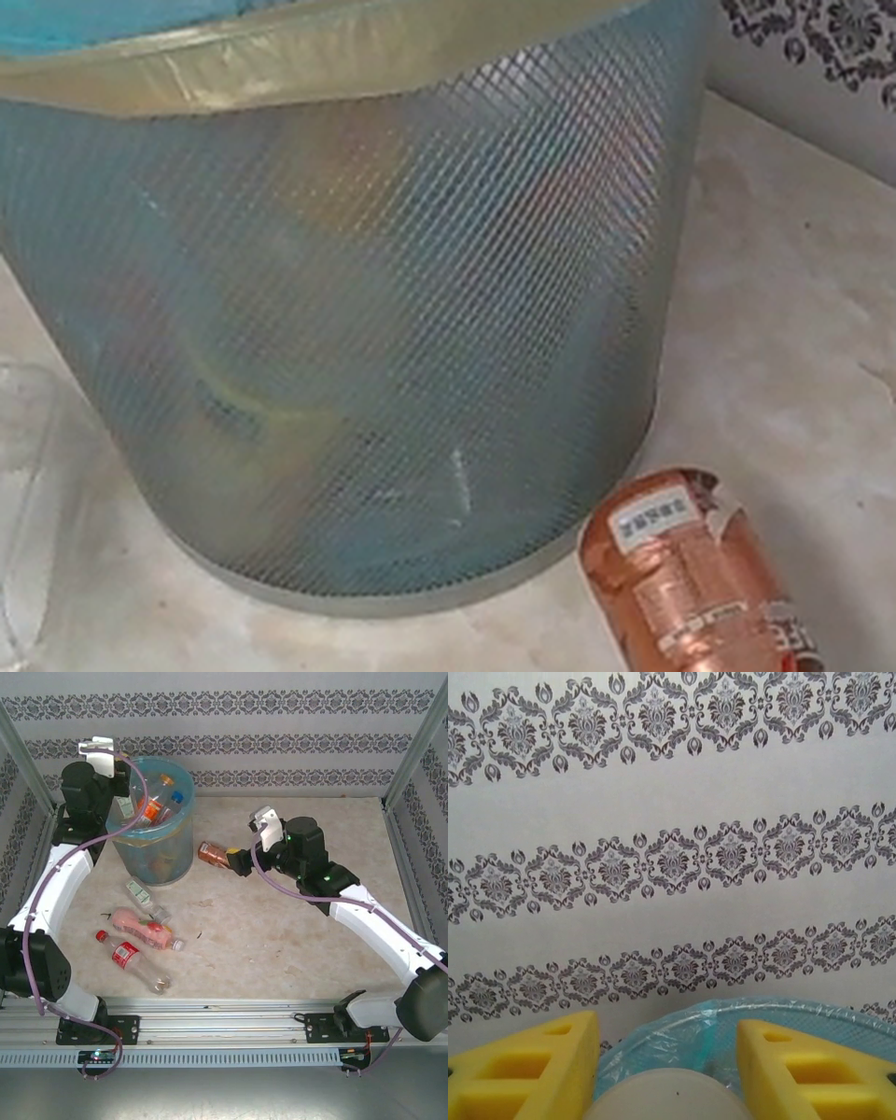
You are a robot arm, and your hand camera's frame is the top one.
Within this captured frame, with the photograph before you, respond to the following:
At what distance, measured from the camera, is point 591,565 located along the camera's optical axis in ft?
1.254

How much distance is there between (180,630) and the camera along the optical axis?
1.400 ft

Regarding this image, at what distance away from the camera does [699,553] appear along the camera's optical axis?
0.359 metres

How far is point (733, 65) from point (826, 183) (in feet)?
0.302

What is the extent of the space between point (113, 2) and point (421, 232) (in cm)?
9.2

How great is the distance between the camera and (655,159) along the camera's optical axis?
1.045ft

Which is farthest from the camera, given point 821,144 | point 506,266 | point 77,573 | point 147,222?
point 821,144

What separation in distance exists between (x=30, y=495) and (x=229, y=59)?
227mm

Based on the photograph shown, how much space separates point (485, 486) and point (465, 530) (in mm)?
22

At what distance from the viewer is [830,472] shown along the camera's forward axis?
0.446 meters

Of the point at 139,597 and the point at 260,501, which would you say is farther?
the point at 139,597

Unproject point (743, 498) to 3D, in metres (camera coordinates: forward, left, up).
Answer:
(0.441, -0.116, -0.064)

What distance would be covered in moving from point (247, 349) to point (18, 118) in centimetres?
8.4

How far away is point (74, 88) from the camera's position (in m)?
0.247

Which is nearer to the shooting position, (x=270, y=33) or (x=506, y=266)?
(x=270, y=33)

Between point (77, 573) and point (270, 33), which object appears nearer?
point (270, 33)

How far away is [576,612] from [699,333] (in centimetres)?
14.9

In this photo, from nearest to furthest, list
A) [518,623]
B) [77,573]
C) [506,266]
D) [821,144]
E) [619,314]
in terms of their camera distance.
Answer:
1. [506,266]
2. [619,314]
3. [518,623]
4. [77,573]
5. [821,144]

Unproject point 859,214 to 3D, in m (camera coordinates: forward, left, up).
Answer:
(0.549, -0.204, 0.060)

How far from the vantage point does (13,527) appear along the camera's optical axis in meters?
0.401

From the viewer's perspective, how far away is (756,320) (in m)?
0.506

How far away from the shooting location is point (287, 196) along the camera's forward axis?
10.84 inches

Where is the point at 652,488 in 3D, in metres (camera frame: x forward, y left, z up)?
(0.372, -0.067, -0.050)
